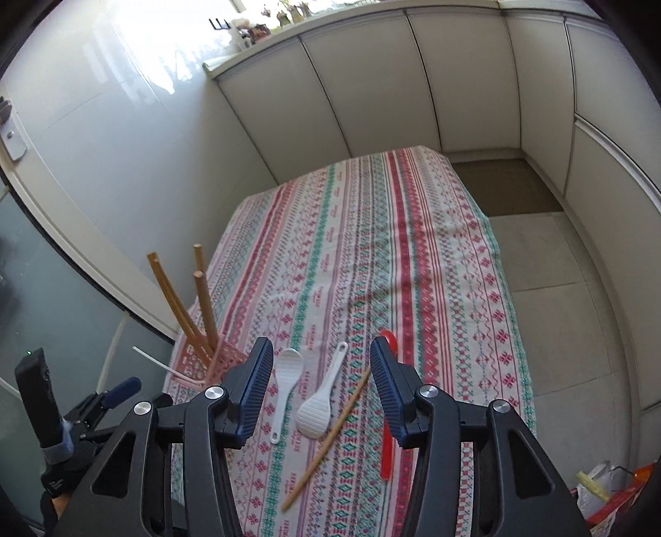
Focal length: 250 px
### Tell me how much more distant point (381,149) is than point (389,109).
Roughly 15.8cm.

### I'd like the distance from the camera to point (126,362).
Roughly 36.5cm.

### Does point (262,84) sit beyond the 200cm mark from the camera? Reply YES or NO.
NO.

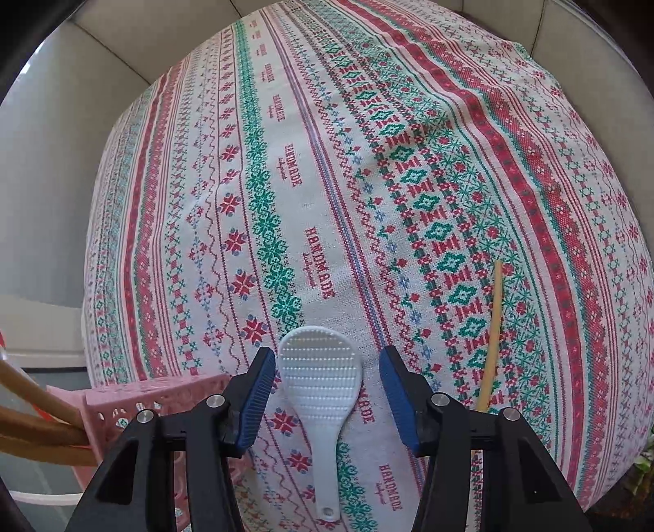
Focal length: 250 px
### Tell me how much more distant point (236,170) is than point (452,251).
Roughly 4.3cm.

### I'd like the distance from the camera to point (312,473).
Roughly 12.4cm.

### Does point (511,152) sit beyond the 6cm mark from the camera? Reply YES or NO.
YES.

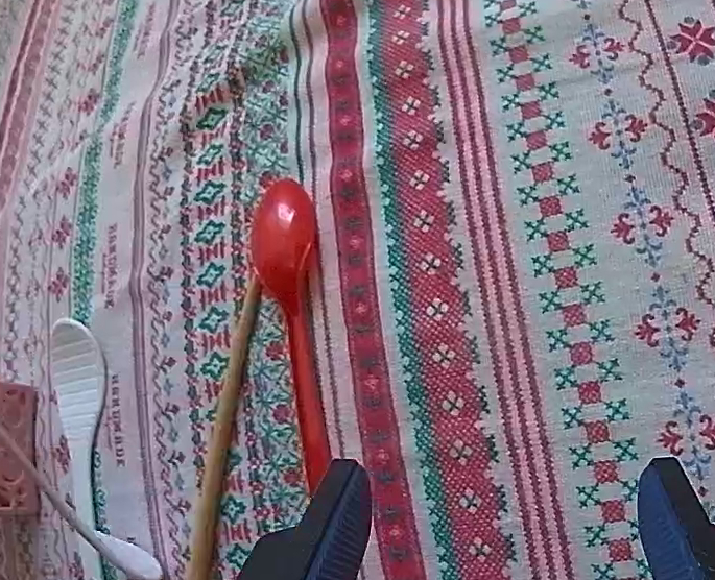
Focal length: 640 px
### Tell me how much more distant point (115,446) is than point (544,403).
Roughly 9.7cm.

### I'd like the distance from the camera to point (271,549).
Roughly 9.3cm.

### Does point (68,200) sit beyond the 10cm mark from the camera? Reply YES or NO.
YES.

